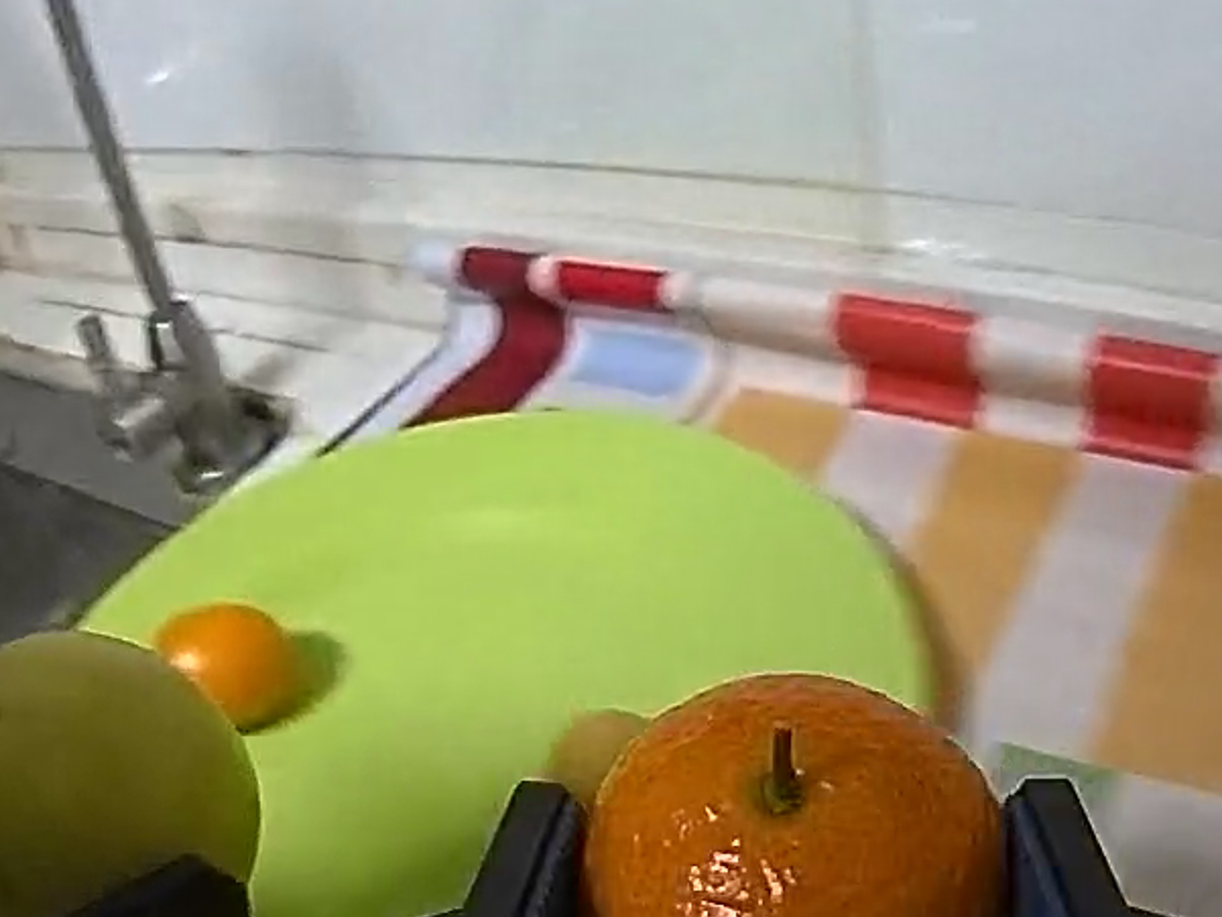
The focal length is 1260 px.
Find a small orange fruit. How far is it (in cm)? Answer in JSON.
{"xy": [789, 861], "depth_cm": 10.1}
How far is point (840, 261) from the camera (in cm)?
36.4
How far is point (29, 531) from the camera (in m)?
0.407
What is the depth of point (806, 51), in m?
0.340
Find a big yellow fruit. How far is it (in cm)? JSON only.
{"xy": [66, 769], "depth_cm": 13.6}
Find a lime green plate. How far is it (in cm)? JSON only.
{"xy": [484, 578], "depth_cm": 32.1}
